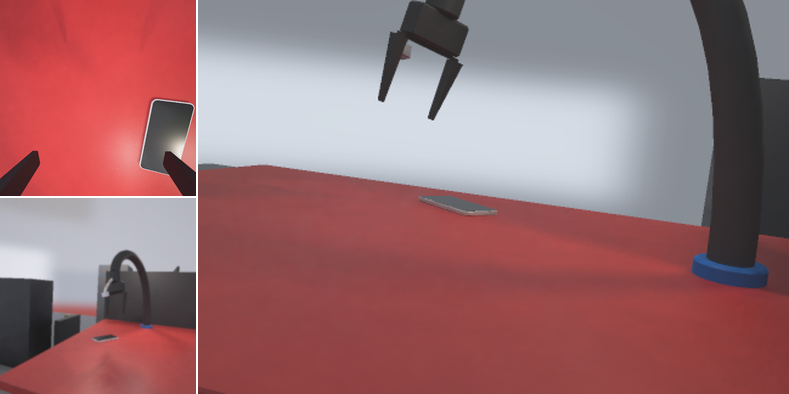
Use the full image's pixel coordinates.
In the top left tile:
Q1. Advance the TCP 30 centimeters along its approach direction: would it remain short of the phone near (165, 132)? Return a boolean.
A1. False

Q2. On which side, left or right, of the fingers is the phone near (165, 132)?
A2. Right.

